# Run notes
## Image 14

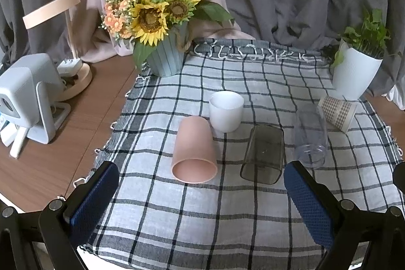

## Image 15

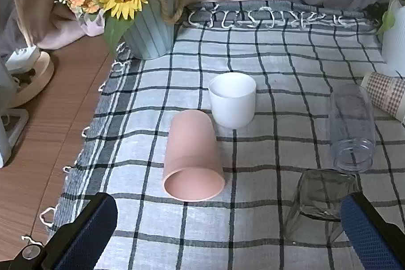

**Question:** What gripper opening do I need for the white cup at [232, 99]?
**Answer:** About 65 mm

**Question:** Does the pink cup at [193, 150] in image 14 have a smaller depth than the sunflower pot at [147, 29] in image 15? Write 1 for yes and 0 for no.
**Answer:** 1

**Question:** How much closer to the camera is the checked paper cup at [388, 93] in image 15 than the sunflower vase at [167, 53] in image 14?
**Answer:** 117 mm

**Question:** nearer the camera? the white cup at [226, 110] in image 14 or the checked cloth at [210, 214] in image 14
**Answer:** The checked cloth

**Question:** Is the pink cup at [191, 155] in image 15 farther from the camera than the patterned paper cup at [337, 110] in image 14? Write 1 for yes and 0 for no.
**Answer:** 0

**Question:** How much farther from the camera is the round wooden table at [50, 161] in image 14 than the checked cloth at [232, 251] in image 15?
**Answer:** 60 mm

